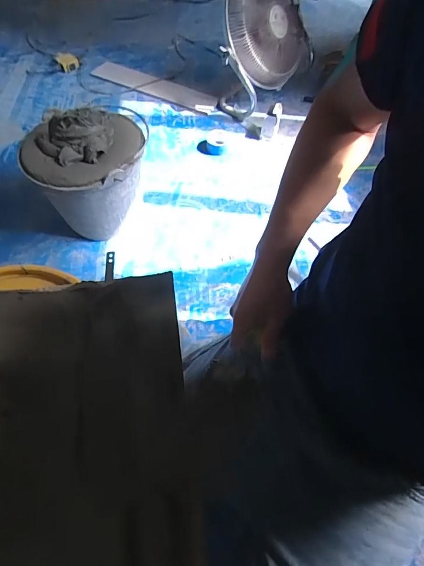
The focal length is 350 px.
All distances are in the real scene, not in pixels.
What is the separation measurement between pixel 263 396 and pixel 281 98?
1.270 metres

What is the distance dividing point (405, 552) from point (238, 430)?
9.53 inches

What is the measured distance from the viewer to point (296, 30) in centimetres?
133.0

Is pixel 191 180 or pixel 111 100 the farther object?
pixel 111 100

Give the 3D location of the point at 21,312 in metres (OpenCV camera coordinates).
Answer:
(-0.272, 0.042, 0.502)

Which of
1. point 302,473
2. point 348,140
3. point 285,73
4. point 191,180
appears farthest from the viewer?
point 285,73

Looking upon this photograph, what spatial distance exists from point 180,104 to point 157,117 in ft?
0.366

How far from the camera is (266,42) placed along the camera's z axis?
1.225m

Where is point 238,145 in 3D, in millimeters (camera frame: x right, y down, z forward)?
(94, -480, 1228)

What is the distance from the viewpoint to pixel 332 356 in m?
0.541

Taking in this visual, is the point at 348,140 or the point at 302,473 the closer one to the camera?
the point at 348,140

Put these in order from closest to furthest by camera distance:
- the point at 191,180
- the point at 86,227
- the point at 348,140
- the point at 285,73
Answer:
the point at 348,140 → the point at 86,227 → the point at 191,180 → the point at 285,73

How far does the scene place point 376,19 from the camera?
0.965 ft

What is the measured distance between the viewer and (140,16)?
68.85 inches

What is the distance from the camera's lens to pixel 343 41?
1.569 m

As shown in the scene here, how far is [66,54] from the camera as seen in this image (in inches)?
59.64

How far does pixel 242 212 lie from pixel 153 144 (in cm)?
47.8

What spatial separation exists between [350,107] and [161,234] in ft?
2.303

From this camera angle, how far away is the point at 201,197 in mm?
1124

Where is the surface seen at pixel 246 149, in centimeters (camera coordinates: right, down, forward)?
(12.1, -47.3, 124.6)

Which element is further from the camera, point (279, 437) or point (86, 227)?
point (86, 227)

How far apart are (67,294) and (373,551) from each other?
1.699 feet

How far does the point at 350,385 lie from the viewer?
0.528 meters
